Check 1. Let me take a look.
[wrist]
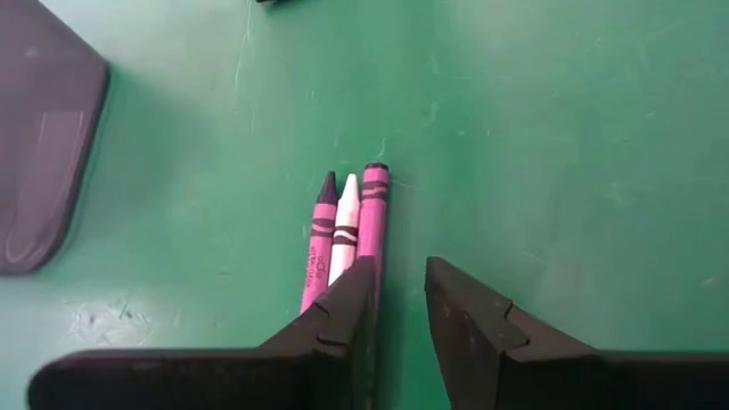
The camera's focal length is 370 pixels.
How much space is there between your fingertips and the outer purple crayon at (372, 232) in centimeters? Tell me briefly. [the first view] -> About 1.9 centimeters.
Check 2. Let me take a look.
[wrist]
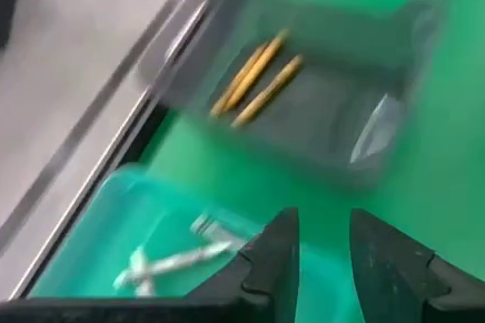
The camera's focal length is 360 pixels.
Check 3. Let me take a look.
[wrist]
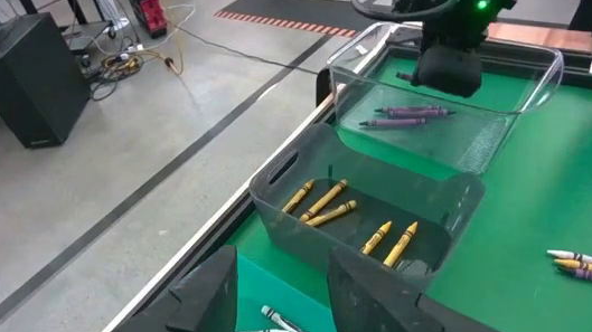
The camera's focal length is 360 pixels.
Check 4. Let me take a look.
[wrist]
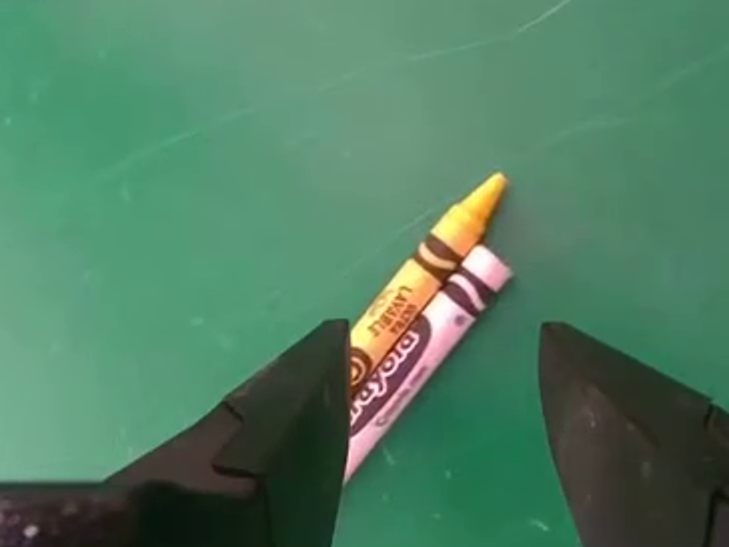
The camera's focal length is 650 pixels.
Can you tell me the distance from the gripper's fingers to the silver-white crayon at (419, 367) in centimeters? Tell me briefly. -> 1.5 centimeters away.
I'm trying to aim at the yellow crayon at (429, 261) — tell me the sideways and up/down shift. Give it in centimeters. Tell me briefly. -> Move 0.2 centimeters left and 0.8 centimeters up to align with the yellow crayon at (429, 261).
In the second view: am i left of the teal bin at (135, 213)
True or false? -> False.
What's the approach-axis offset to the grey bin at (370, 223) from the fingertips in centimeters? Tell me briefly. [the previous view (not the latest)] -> Around 28.4 centimeters to go.
